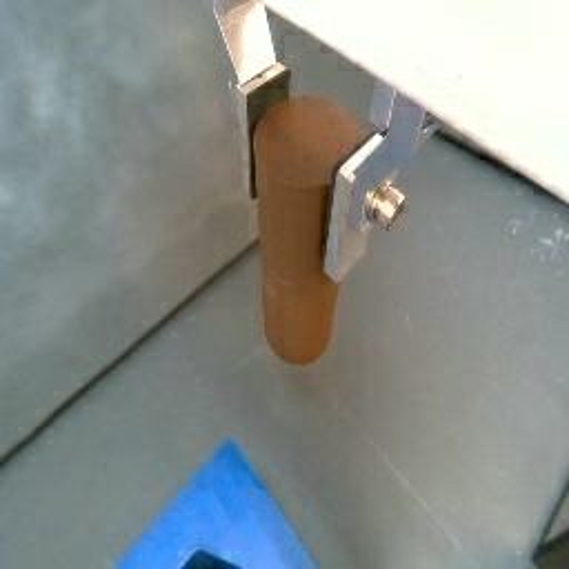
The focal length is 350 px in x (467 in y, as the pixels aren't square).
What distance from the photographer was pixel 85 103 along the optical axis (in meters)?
0.260

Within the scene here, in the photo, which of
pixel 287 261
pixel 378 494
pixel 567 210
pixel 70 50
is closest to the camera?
pixel 287 261

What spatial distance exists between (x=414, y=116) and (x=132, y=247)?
0.234 meters

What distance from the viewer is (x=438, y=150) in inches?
14.50

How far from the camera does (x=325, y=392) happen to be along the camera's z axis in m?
0.244

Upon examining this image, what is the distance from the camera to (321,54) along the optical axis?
1.100ft

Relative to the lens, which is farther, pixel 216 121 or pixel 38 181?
pixel 216 121

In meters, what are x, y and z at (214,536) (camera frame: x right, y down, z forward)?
(-0.029, 0.087, 0.160)

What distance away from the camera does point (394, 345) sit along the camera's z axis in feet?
0.842

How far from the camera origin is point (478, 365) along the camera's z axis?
242mm

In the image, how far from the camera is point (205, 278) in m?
0.299

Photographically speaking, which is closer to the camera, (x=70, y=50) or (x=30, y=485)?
(x=30, y=485)

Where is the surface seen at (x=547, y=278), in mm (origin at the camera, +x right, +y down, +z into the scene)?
(213, -5, 272)

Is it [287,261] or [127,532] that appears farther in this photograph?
[127,532]

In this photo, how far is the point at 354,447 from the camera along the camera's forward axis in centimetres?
22.3

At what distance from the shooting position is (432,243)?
0.303 metres

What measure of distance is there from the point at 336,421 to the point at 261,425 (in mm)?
51

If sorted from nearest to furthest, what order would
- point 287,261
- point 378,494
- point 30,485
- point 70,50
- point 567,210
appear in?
point 287,261
point 378,494
point 30,485
point 70,50
point 567,210

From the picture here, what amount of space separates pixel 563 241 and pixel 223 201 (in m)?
0.289

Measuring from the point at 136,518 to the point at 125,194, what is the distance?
0.175 m

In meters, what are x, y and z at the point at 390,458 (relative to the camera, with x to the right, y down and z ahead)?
(0.070, 0.081, 0.217)

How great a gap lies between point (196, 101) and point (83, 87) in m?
0.085

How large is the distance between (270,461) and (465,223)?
0.232 m
